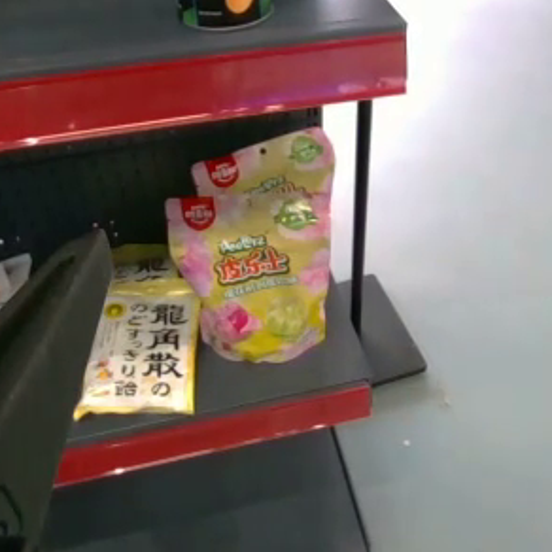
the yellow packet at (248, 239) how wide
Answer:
15.3 centimetres
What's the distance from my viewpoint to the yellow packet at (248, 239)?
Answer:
65.9 centimetres
